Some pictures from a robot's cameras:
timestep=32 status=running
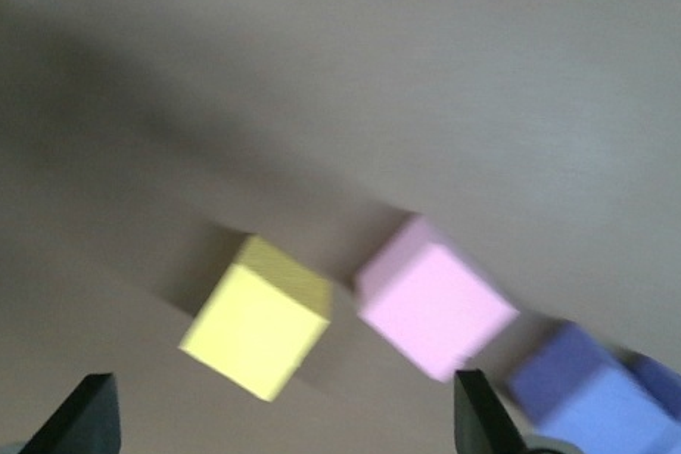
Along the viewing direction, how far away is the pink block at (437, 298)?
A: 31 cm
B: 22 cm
A
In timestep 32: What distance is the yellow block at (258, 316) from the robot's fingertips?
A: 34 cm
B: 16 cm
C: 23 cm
B
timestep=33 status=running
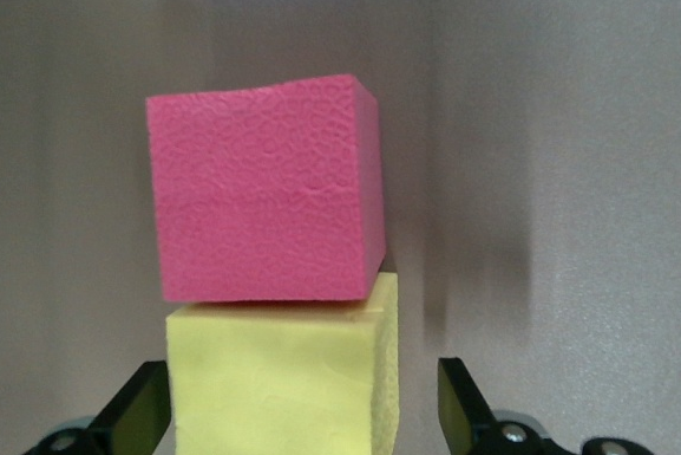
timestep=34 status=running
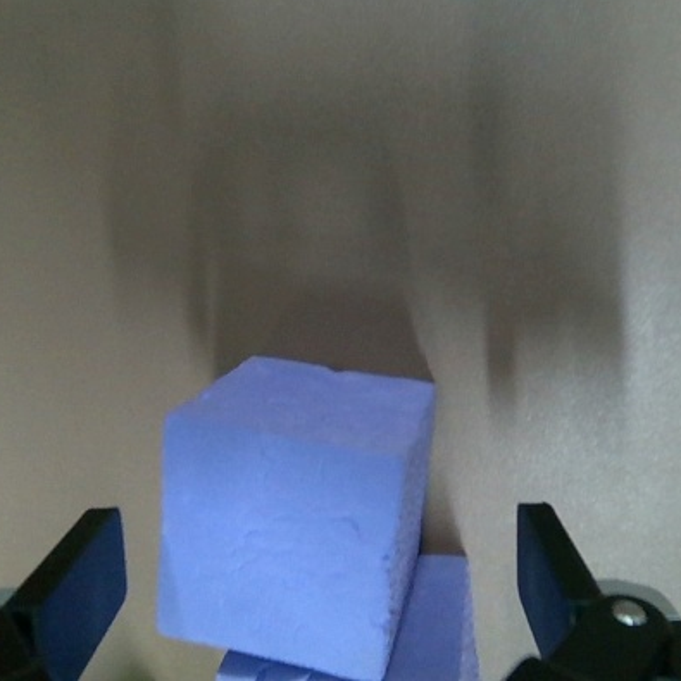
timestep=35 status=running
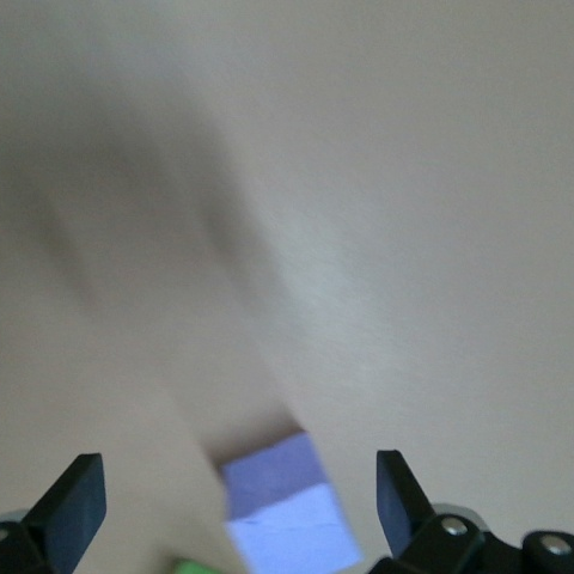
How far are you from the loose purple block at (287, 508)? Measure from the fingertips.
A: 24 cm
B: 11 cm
B
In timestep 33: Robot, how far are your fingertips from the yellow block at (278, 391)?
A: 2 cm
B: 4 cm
B
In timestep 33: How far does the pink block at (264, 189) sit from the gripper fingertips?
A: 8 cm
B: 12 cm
A
